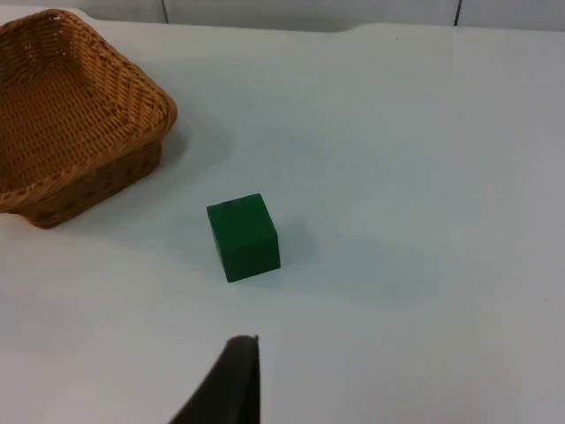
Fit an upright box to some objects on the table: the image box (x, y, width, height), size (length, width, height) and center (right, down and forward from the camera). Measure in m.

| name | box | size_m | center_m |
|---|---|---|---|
| green cube | [207, 193, 74, 90] | [0.049, 0.049, 0.051] | [-0.033, 0.025, 0.461] |

